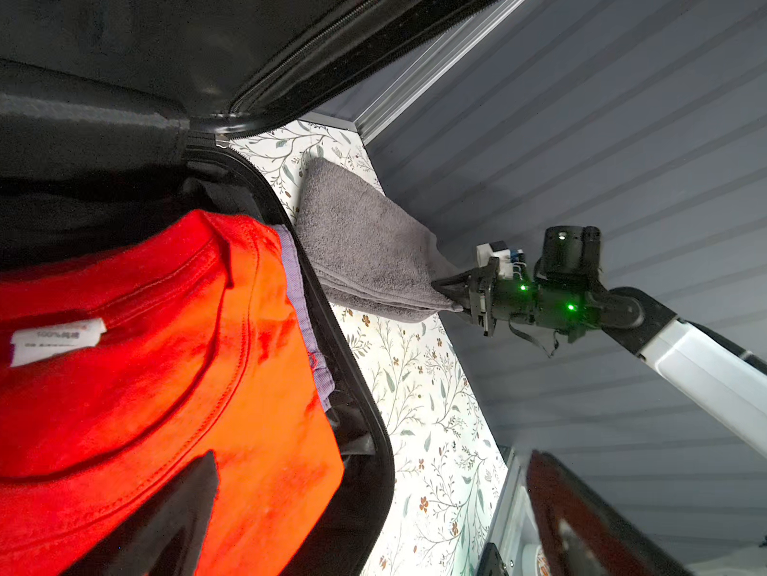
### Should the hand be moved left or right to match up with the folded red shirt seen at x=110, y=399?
left

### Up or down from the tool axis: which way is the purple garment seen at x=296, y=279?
down

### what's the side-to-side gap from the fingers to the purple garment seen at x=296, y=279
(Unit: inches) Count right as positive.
-2.4

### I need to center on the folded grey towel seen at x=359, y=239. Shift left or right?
left

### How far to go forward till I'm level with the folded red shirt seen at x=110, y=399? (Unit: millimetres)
48

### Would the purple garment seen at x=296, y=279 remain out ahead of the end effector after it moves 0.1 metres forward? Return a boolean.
true

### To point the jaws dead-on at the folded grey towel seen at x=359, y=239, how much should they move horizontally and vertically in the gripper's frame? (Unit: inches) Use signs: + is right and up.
[-0.5, -2.7]

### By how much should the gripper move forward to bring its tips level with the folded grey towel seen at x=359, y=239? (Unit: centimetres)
40.2

